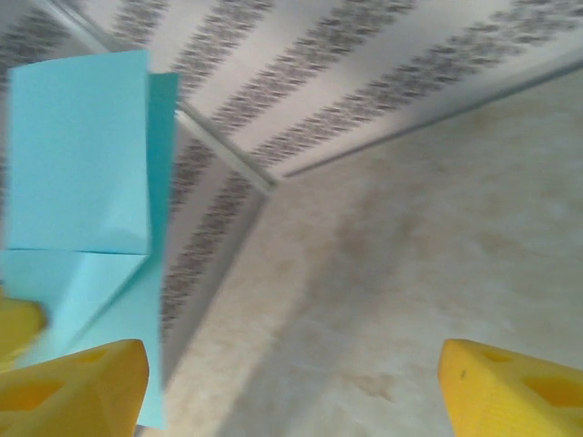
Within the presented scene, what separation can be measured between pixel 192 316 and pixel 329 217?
1.401ft

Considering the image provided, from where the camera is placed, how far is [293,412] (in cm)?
45.2

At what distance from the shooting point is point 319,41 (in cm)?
59.8

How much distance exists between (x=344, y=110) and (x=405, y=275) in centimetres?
37.9

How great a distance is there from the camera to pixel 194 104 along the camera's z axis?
2.900 feet

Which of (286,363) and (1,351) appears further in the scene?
(286,363)

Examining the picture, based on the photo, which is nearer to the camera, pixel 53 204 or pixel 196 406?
pixel 53 204

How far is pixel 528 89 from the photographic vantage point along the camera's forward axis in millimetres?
484

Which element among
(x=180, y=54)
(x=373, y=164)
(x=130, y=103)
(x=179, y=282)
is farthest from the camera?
(x=179, y=282)

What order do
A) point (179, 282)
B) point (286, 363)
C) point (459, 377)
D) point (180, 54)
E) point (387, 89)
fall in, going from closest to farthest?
point (459, 377)
point (286, 363)
point (387, 89)
point (180, 54)
point (179, 282)

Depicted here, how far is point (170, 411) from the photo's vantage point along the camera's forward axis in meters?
0.674

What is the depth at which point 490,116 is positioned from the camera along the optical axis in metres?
0.509

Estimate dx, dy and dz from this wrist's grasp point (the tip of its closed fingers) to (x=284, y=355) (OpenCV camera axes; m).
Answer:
(-0.011, 0.162, 0.438)

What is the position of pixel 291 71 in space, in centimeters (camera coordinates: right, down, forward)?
(0.0, -28.5, 67.4)

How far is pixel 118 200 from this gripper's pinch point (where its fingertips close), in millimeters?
129

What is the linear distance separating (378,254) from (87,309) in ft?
1.305

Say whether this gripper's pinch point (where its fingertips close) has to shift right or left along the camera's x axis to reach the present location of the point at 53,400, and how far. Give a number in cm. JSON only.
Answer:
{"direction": "left", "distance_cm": 4.3}

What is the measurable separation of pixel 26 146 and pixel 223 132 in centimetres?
76.0

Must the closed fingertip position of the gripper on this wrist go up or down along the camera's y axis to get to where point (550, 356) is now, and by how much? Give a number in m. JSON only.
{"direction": "down", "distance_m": 0.074}

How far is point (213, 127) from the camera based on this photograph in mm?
923

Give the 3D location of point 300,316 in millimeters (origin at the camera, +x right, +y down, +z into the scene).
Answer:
(13, 146, 558)

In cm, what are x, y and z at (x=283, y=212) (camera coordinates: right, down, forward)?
(-1.8, -2.3, 83.1)

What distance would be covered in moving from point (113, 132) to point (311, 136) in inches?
25.76

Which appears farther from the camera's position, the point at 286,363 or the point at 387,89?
the point at 387,89

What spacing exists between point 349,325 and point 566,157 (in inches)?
12.39

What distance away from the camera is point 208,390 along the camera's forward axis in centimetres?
62.5

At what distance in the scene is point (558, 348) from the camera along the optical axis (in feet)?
0.942
